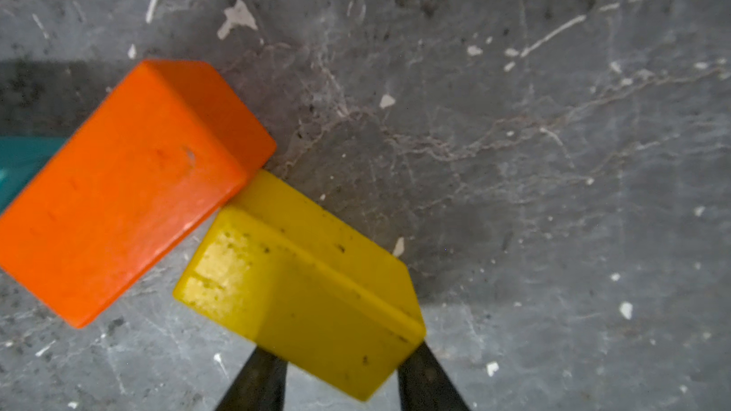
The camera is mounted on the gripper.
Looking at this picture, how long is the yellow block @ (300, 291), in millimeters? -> Approx. 57mm.
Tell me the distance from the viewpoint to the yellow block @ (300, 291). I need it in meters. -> Approx. 0.071m.
